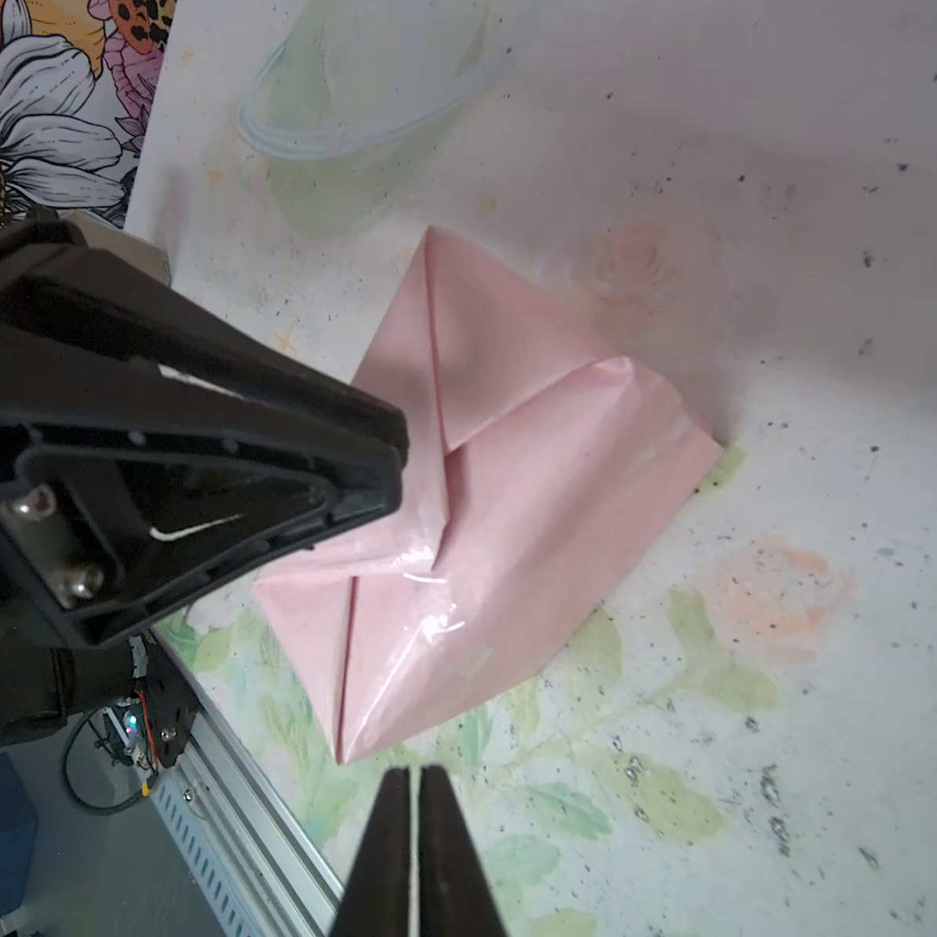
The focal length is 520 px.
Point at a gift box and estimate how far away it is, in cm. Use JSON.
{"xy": [564, 450], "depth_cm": 12.4}
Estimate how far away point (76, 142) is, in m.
0.55
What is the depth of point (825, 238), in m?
0.20
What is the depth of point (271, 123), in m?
0.41
